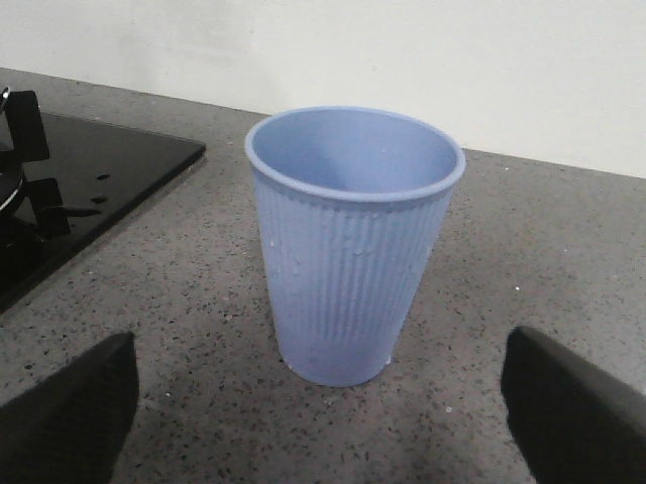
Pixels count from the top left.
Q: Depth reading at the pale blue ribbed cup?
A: ~222mm.
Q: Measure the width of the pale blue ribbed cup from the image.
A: ~68mm.
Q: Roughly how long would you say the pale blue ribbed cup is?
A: ~116mm.
